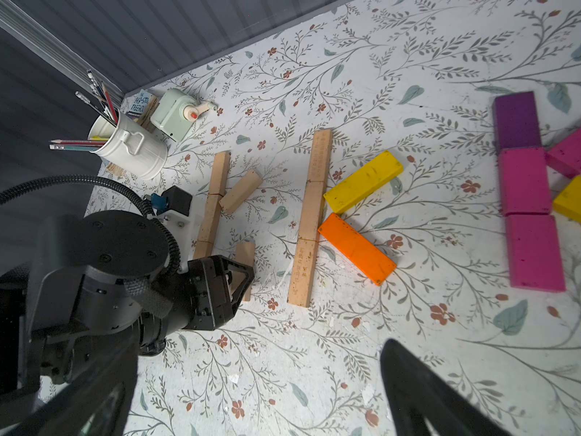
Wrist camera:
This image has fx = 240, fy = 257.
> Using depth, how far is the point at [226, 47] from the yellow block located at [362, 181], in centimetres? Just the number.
46.2
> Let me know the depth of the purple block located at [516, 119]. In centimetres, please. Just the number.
27.4
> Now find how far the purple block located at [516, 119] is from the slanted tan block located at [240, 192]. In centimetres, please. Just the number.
32.8
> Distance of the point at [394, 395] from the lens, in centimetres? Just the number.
9.3
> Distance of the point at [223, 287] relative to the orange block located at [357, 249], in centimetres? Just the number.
15.5
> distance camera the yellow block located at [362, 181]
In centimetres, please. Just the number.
31.3
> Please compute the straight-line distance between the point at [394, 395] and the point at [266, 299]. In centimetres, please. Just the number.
24.9
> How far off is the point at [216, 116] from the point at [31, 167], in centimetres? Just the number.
47.3
